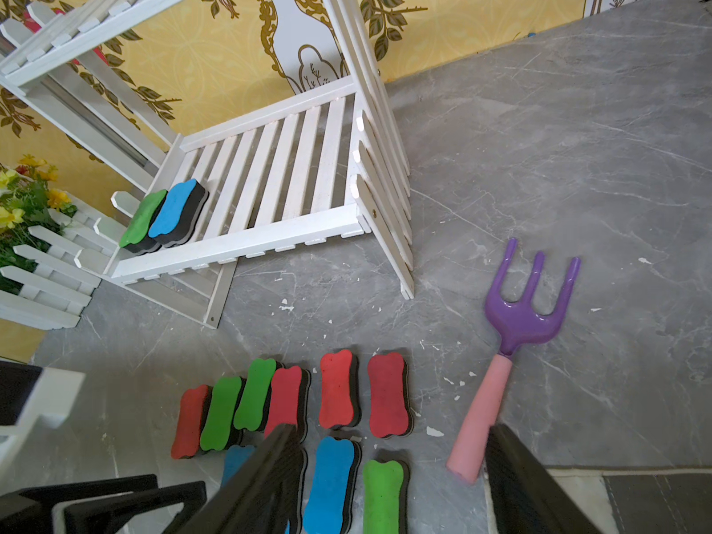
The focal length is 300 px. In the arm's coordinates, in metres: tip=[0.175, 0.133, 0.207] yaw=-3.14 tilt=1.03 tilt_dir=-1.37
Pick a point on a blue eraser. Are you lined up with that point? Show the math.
Blue eraser: pixel (328, 508)
Going straight down, the gripper lands at: (455, 454)
Offset right in the image ≈ -0.112 m
Offset up in the image ≈ -0.039 m
Image right, in the arm's axes = (cos(yaw), sin(yaw)) = (cos(-3.14), sin(-3.14)) = (-1.000, -0.002)
Image up, in the arm's axes = (-sin(yaw), cos(yaw)) = (0.002, -1.000)
Move = offset right * image right + offset up * image up = -0.112 * (-1.000, -0.002) + (-0.039) * (0.002, -1.000) = (0.112, 0.039) m
New position = tip + move = (0.175, 0.133) + (0.112, 0.039) = (0.287, 0.172) m
Distance to move = sqrt(0.112^2 + 0.039^2) = 0.119 m
Lined up (within 0.02 m)? 0.119 >= 0.02, so no
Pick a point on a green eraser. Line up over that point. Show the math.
Green eraser: pixel (250, 416)
Going straight down, the gripper lands at: (455, 454)
Offset right in the image ≈ -0.209 m
Offset up in the image ≈ 0.030 m
Image right, in the arm's axes = (cos(yaw), sin(yaw)) = (cos(-3.14), sin(-3.14)) = (-1.000, -0.002)
Image up, in the arm's axes = (-sin(yaw), cos(yaw)) = (0.002, -1.000)
Move = offset right * image right + offset up * image up = -0.209 * (-1.000, -0.002) + 0.030 * (0.002, -1.000) = (0.209, -0.030) m
New position = tip + move = (0.175, 0.133) + (0.209, -0.030) = (0.384, 0.103) m
Distance to move = sqrt(0.209^2 + (-0.030)^2) = 0.211 m
Already lined up (within 0.02 m)? 0.211 >= 0.02, so no
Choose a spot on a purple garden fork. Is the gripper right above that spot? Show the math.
Purple garden fork: pixel (523, 327)
Going straight down, the gripper lands at: (455, 454)
Offset right in the image ≈ 0.073 m
Offset up in the image ≈ 0.098 m
Image right, in the arm's axes = (cos(yaw), sin(yaw)) = (cos(-3.14), sin(-3.14)) = (-1.000, -0.002)
Image up, in the arm's axes = (-sin(yaw), cos(yaw)) = (0.002, -1.000)
Move = offset right * image right + offset up * image up = 0.073 * (-1.000, -0.002) + 0.098 * (0.002, -1.000) = (-0.073, -0.098) m
New position = tip + move = (0.175, 0.133) + (-0.073, -0.098) = (0.102, 0.035) m
Distance to move = sqrt((-0.073)^2 + (-0.098)^2) = 0.122 m
Lined up (within 0.02 m)? 0.122 >= 0.02, so no
